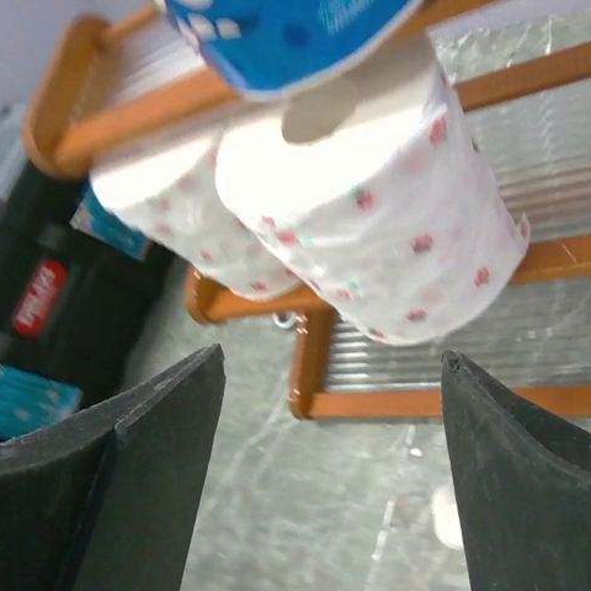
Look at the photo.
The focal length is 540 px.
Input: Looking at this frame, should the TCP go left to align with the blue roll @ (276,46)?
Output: Yes
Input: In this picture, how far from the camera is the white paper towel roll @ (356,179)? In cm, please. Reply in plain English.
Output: Around 18.8cm.
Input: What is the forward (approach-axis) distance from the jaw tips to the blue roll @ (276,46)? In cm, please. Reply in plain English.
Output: That'd be 9.2cm.
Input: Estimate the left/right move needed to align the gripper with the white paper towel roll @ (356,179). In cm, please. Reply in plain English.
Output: About 0.8cm to the right.
